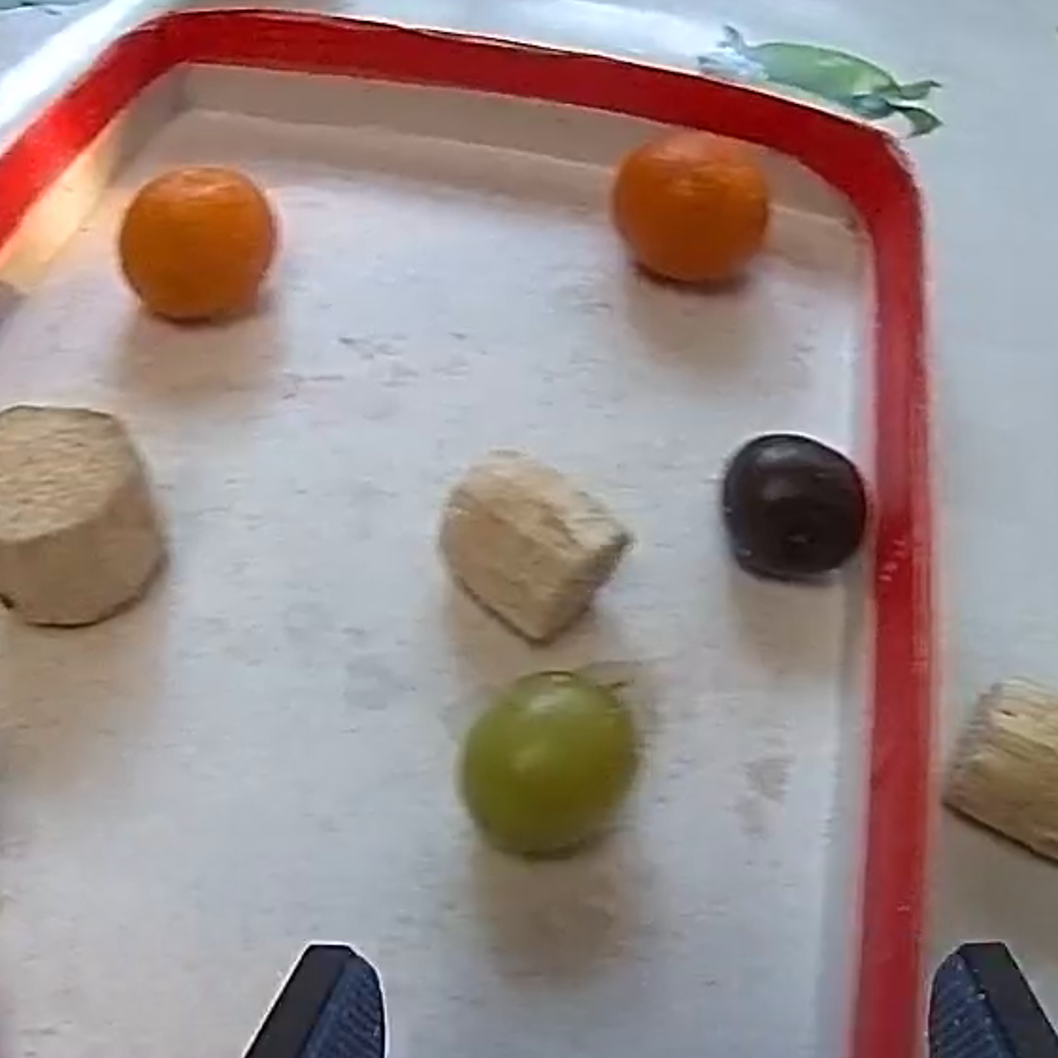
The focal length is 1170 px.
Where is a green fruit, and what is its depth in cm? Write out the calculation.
Pixel: (547, 762)
Edges: (544, 672), (556, 859)
Size in the image = sqrt((556 - 544)^2 + (859 - 672)^2) = 187 px
Physical size ≈ 2.8 cm
Distance from the camera = focal length * physical size / size in the image = 1170 * 2.8 / 187 = 17.5 cm
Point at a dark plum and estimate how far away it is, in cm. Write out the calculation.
Pixel: (793, 502)
Edges: (719, 509), (870, 509)
Size in the image = 870 - 719 = 151 px
Physical size ≈ 2.8 cm
Distance from the camera = focal length * physical size / size in the image = 1170 * 2.8 / 151 = 21.7 cm
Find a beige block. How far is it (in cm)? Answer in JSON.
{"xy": [1057, 776], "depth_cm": 18.0}
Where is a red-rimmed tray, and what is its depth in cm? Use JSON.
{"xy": [911, 489], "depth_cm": 20.3}
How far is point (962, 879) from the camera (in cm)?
19.2
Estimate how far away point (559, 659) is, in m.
0.201
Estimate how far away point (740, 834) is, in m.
0.188
